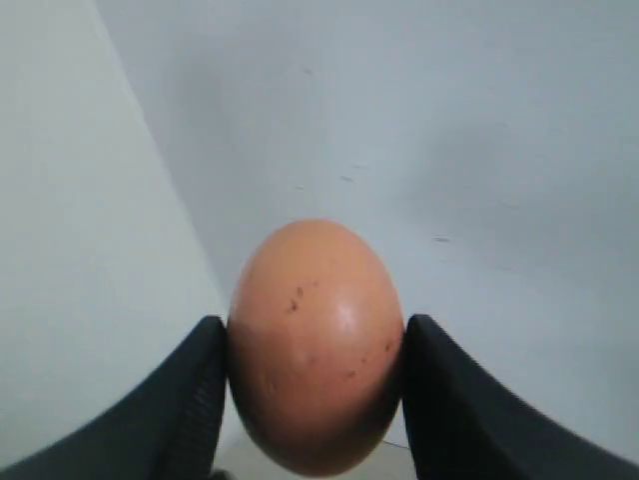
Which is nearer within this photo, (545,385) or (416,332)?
(416,332)

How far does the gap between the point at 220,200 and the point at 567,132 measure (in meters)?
0.516

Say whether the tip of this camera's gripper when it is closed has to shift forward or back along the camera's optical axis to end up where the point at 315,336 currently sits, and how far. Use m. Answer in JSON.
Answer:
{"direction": "back", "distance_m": 0.024}

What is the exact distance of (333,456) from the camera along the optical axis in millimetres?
101

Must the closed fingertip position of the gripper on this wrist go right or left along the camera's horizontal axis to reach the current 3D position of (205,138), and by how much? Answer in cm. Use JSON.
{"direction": "left", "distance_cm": 17.0}

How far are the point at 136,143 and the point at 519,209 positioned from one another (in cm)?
56.9

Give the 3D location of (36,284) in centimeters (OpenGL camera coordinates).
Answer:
(-38.8, -9.1, -68.5)

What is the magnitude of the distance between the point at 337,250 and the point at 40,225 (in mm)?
697

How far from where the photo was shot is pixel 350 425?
3.90 inches

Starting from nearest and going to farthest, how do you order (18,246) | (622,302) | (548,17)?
(548,17) → (622,302) → (18,246)

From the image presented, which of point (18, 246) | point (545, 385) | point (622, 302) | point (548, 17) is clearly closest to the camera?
point (548, 17)

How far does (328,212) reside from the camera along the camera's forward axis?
66.0cm

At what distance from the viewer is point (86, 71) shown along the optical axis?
717 mm

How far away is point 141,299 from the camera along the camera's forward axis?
0.788 metres

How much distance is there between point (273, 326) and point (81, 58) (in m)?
0.739

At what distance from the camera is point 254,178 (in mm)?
718

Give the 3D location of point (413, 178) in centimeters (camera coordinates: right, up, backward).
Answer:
(10.8, 4.5, -55.6)

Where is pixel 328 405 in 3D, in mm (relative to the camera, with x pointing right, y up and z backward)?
(2, -36, -96)

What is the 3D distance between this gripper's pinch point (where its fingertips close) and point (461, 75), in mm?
408

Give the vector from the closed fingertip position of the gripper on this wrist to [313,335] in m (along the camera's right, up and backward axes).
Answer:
(0.000, 0.009, 0.024)

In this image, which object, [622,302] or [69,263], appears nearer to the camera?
[622,302]

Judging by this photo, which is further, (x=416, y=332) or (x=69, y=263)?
(x=69, y=263)

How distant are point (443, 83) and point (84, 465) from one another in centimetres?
47.5

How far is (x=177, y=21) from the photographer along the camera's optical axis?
664 mm

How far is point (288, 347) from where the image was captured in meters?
0.097

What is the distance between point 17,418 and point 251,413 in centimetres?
73.3

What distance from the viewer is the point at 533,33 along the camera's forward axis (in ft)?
1.357
